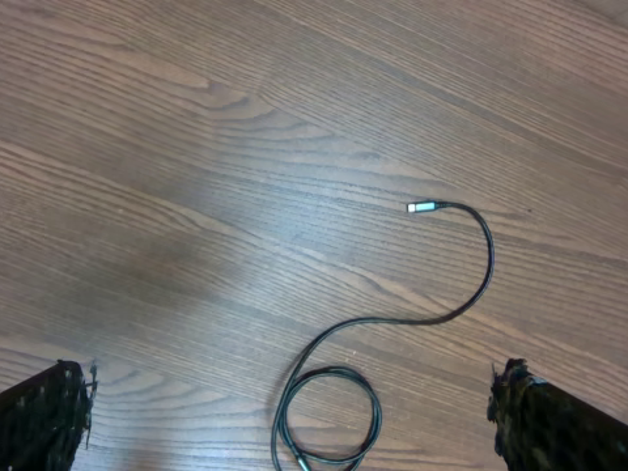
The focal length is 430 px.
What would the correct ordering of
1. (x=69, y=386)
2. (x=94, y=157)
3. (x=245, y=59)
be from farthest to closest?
(x=245, y=59) > (x=94, y=157) > (x=69, y=386)

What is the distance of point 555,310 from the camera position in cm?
50.5

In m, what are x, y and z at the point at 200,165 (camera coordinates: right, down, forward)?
(-0.109, -0.068, 0.407)

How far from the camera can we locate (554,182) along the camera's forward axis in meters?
0.498

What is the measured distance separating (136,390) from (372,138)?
1.127 ft

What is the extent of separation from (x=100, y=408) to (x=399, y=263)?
0.330m

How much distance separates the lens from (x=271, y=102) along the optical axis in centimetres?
42.0

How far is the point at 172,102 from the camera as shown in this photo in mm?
398

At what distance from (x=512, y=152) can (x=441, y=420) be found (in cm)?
31.0

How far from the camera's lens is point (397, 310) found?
45.9 centimetres

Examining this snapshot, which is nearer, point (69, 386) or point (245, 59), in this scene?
point (69, 386)

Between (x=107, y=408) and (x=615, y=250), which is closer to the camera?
(x=107, y=408)

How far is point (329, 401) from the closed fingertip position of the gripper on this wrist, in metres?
0.378

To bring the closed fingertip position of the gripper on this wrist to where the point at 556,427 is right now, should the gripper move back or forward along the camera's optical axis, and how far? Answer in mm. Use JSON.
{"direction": "back", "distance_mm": 17}

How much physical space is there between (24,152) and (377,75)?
34.8 centimetres

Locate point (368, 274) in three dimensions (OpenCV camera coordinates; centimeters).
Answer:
(5.6, 4.0, 45.0)

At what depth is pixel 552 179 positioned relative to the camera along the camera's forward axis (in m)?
0.498

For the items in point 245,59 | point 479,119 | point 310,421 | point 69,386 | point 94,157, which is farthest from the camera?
point 479,119

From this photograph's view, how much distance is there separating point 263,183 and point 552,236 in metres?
0.340

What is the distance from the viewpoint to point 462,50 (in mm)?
466

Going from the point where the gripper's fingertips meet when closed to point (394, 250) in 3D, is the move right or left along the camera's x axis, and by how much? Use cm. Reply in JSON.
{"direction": "right", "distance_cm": 9.0}

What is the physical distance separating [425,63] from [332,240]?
0.213 m

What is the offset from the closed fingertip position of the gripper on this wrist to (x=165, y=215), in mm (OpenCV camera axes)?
(-137, -53, 306)

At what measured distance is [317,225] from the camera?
436 mm

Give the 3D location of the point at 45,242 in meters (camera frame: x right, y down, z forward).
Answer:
(-0.246, 0.006, 0.377)

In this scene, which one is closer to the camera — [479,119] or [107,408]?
[107,408]

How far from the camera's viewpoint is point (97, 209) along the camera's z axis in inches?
15.21
